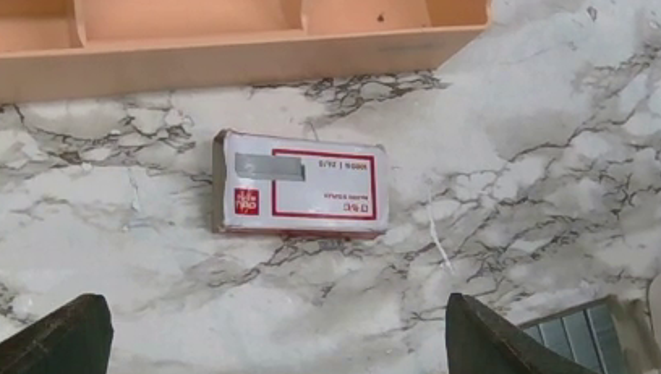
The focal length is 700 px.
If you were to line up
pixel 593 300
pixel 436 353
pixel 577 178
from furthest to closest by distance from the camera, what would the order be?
pixel 577 178 → pixel 593 300 → pixel 436 353

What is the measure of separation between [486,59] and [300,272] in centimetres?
14.2

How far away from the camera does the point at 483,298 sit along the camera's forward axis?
1.016 feet

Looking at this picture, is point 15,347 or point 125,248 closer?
point 15,347

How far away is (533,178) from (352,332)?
11.9cm

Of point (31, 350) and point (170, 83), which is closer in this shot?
point (31, 350)

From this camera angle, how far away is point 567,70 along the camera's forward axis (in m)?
0.359

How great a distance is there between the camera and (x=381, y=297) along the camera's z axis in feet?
0.960

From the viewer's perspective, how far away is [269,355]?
0.885ft

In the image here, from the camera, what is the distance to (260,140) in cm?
27.3

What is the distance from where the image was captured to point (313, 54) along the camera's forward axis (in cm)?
27.9

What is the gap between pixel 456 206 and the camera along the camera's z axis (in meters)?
0.316

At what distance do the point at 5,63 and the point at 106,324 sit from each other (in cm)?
12.4

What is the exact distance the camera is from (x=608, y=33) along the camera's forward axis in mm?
374

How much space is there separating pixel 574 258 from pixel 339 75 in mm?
140

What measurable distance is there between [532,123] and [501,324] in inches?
9.30

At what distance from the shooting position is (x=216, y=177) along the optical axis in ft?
0.896

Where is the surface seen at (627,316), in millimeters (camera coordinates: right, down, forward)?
(137, 60, 324)

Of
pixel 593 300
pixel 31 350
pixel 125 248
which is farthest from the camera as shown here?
pixel 593 300

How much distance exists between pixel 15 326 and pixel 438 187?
0.182m

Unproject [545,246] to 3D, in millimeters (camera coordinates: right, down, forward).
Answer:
(99, 28, 328)

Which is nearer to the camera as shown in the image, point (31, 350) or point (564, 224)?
point (31, 350)

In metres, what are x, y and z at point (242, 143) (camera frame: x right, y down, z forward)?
(-0.034, -0.016, 0.270)
